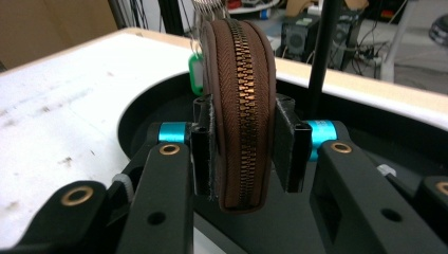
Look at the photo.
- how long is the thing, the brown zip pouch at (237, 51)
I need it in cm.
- At full length, the brown zip pouch at (237, 51) measures close to 10.1 cm.
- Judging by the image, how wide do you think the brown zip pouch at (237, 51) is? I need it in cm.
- The width of the brown zip pouch at (237, 51) is 2.6 cm.
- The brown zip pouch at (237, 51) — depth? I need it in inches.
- The distance from the camera to the brown zip pouch at (237, 51) is 3.9 in.
